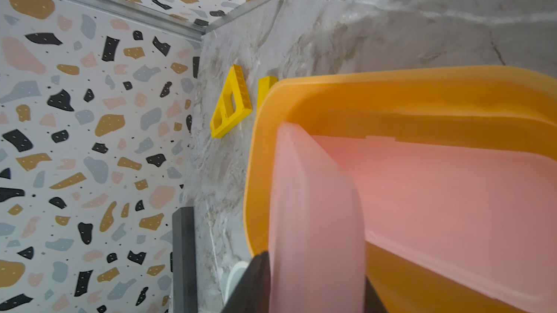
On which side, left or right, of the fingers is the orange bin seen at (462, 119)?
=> right
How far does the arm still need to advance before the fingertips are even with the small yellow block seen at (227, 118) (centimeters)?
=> about 32.6 centimeters
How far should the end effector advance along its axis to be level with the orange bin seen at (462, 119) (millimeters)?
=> about 86 millimeters
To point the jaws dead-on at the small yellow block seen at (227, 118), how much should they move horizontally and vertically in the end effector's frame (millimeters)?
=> 137 millimeters left; 95 millimeters down
